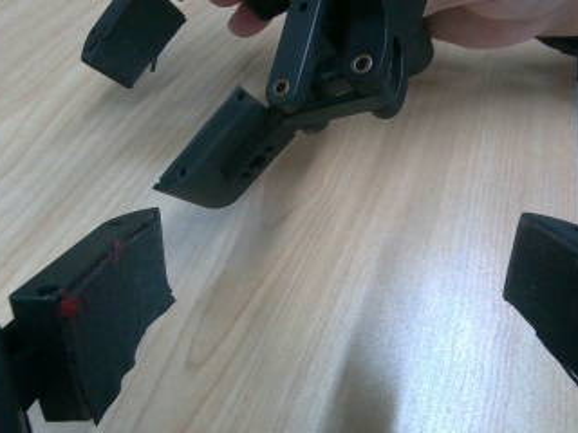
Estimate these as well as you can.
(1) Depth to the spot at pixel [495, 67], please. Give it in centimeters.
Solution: Somewhere near 23.6 cm.
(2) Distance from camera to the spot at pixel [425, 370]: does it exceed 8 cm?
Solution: yes
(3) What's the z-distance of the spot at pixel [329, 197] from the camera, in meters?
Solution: The depth is 0.171 m.
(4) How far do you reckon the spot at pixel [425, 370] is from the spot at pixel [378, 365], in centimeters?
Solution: My estimate is 1.6 cm.
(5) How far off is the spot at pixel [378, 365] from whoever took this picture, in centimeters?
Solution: Roughly 13.3 cm.
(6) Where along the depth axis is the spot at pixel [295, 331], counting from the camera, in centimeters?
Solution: Somewhere near 13.7 cm.
